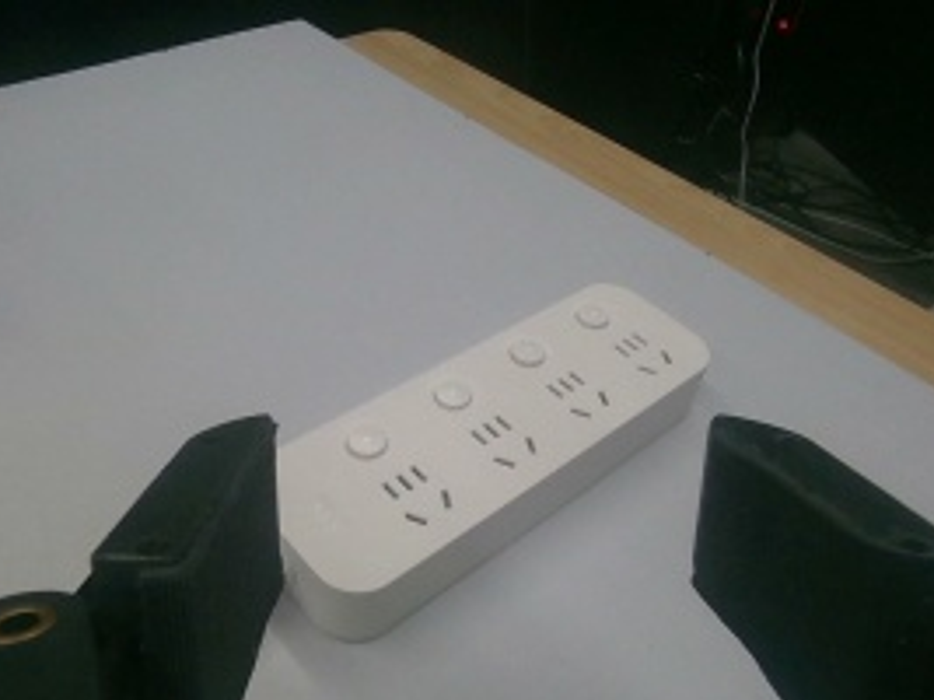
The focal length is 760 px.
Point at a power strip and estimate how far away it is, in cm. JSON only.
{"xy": [498, 449], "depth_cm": 28.2}
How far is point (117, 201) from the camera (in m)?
0.43
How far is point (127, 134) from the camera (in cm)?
48.4
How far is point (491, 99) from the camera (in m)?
0.61
